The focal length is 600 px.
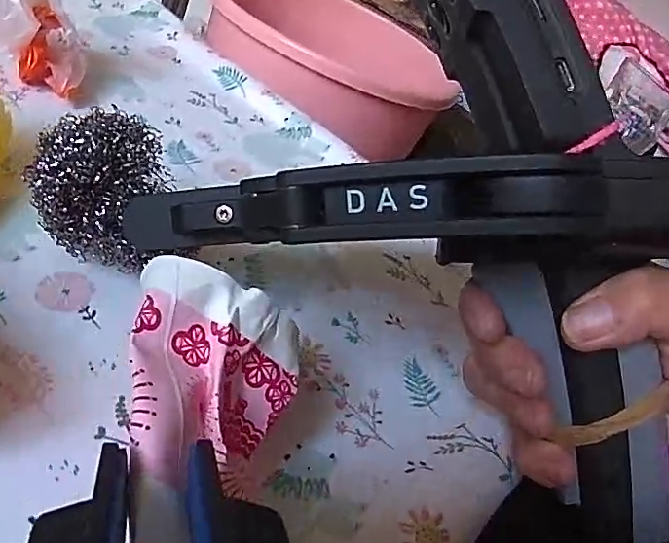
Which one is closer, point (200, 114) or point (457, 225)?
point (457, 225)

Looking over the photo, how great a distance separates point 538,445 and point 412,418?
64 millimetres

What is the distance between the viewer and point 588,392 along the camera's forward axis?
17.6 cm

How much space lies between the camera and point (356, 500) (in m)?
0.196

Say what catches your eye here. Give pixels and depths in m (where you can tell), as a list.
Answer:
- crumpled pink-patterned paper cup (213, 370): 0.138 m
- steel wool (94, 194): 0.194 m
- orange-and-clear plastic bag (42, 43)
- pink basin (318, 59): 0.393 m

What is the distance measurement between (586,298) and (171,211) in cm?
13.2

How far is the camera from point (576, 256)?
0.534ft

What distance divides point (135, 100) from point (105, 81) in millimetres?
27

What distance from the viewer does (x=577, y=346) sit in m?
0.161

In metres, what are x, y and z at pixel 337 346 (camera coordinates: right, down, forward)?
(0.002, 0.031, 0.252)

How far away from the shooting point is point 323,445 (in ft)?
0.687

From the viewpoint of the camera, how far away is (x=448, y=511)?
0.206m

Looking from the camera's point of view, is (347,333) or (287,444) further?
(347,333)

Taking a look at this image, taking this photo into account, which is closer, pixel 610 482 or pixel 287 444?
pixel 610 482

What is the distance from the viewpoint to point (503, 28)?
0.155 metres

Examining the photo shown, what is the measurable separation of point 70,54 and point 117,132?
0.483 feet

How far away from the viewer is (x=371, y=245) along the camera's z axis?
321 mm

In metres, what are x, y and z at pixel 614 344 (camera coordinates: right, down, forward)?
(0.082, 0.019, 0.159)
